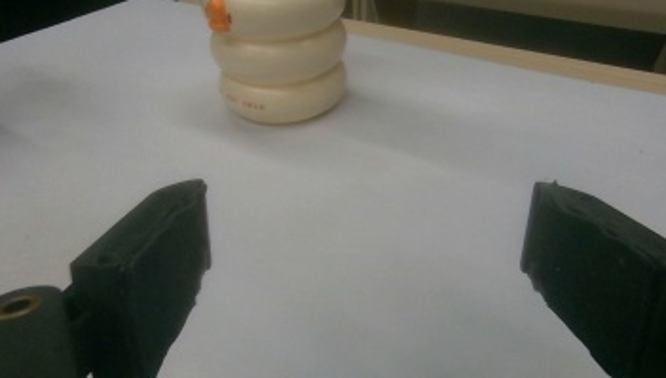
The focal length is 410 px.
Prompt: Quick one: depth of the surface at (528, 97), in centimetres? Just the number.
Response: 34

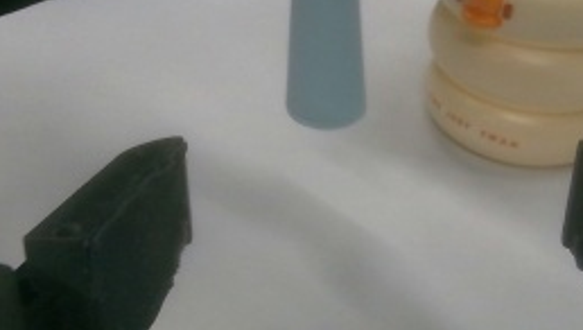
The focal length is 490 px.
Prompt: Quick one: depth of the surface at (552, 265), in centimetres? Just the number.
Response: 19

